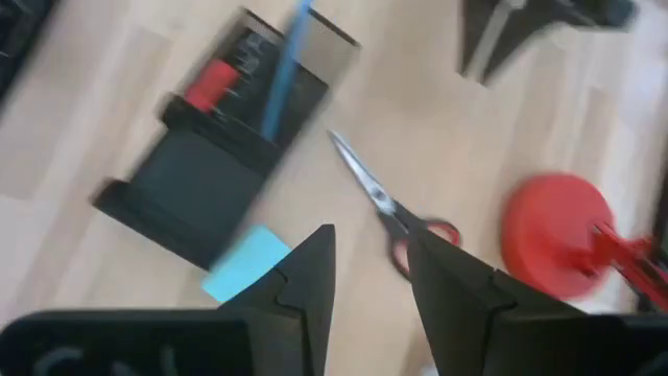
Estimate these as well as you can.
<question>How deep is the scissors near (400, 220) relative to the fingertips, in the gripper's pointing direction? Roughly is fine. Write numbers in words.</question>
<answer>Two hundred twenty-three millimetres.</answer>
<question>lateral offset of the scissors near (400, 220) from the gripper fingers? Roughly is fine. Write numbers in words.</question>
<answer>Right by sixty millimetres.</answer>
